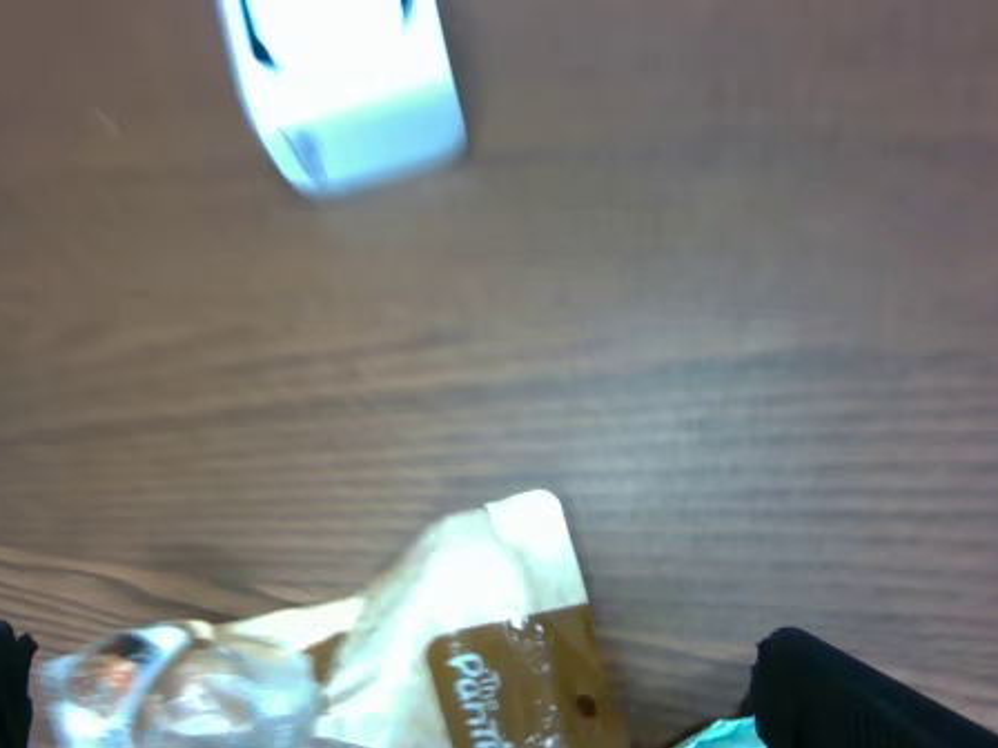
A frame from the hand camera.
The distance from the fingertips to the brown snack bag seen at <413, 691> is 18 cm.
